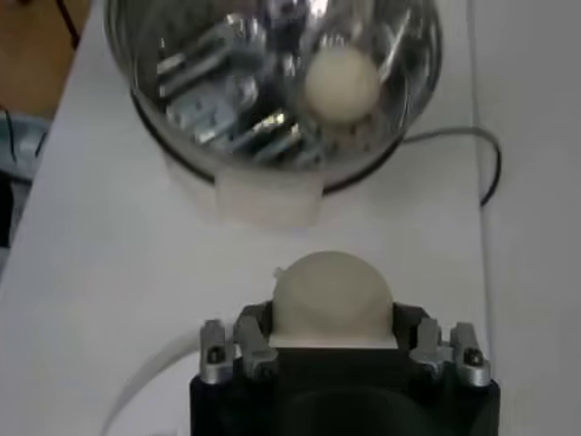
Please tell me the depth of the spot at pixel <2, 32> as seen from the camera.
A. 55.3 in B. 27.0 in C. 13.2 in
A.
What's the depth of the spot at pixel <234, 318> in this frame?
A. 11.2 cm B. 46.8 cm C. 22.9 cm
B.
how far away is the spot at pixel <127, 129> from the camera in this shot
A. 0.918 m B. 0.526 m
B.
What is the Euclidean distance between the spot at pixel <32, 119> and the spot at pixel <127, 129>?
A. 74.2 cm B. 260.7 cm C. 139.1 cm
A.
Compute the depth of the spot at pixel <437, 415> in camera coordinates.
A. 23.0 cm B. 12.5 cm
B.
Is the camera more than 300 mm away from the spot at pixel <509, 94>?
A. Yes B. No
A.
